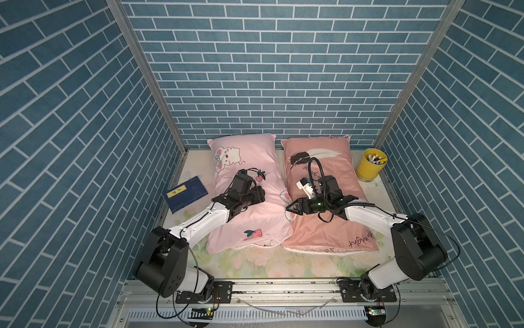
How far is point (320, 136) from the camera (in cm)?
118.6
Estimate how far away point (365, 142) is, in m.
1.244
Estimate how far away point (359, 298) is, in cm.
73.9
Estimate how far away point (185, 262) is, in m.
0.452
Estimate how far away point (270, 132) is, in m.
1.180
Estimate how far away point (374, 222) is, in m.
0.557
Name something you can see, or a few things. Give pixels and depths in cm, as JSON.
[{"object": "yellow pen holder cup", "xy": [371, 162], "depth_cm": 99.4}, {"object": "aluminium base rail", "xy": [339, 301], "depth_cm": 74.5}]
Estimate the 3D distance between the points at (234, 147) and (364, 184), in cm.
72.0
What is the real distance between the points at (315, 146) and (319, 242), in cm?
52.5
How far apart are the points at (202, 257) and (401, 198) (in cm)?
100.4
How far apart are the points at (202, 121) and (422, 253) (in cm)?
108.4
